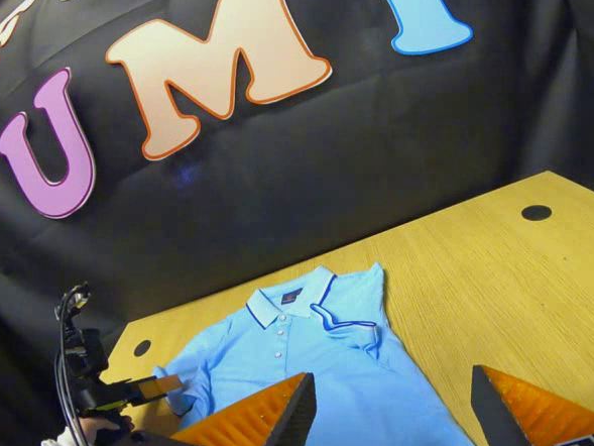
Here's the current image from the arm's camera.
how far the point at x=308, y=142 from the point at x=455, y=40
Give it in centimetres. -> 36.1 cm
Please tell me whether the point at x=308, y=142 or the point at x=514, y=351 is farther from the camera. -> the point at x=308, y=142
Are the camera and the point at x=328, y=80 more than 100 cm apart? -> nope
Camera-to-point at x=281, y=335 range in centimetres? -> 47.0 cm
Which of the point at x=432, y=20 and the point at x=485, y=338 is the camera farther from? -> the point at x=432, y=20
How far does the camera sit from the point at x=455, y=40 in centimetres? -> 46.8 cm
